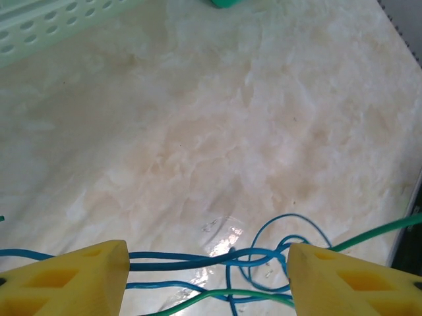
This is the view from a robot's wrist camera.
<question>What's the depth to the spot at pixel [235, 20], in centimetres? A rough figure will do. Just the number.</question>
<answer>27</answer>
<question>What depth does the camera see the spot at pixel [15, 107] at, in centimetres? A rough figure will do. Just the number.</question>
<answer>17</answer>
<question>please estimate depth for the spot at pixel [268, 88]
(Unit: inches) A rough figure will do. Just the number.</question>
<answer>11</answer>
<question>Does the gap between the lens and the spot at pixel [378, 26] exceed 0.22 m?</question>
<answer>Yes.</answer>
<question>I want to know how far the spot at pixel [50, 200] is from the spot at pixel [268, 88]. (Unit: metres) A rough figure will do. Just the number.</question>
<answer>0.22</answer>
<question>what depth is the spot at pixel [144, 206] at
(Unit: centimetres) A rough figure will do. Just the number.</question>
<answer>20</answer>
